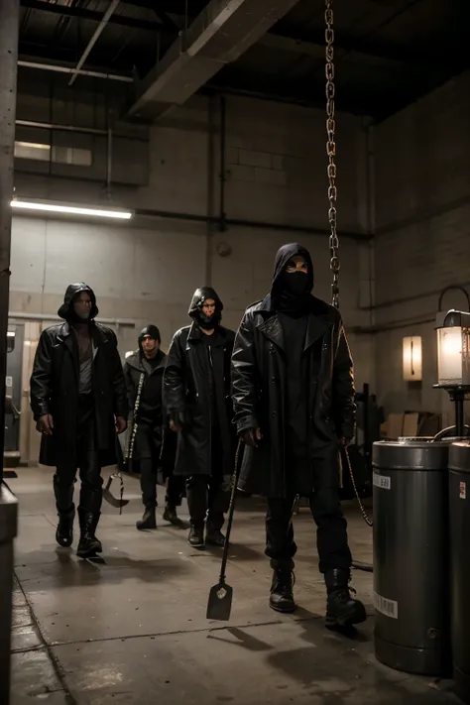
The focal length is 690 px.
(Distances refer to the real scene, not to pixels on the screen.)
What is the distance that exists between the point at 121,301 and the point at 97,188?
1763 millimetres

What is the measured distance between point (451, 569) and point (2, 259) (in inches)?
71.8

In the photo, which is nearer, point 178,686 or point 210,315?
point 178,686

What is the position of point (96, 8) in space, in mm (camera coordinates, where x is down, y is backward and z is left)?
(-4603, -9242, 1850)

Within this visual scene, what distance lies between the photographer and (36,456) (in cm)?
1010

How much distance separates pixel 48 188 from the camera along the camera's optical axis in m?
10.3

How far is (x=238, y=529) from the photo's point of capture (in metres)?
5.63

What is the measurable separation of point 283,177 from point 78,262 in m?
3.82

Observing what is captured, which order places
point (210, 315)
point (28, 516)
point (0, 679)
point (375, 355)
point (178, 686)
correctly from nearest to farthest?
point (0, 679) → point (178, 686) → point (210, 315) → point (28, 516) → point (375, 355)

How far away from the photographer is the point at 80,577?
3.88 metres

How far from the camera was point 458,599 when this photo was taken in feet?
7.45

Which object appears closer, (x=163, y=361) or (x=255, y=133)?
(x=163, y=361)

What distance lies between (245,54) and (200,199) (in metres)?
2.30

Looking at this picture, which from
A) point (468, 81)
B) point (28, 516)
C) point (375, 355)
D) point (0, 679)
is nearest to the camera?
point (0, 679)

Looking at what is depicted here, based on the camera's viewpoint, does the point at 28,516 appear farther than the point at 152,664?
Yes

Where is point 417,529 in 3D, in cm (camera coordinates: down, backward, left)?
(64, -247, -65)

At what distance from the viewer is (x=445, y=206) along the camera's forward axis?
10.5 m

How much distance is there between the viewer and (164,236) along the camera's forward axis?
1102cm

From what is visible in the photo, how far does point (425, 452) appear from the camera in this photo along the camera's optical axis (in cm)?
247

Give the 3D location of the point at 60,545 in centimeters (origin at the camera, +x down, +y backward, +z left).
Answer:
(133, -475, 120)

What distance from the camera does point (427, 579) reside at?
246 cm

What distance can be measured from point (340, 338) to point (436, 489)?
99 cm

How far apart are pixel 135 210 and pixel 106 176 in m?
0.66
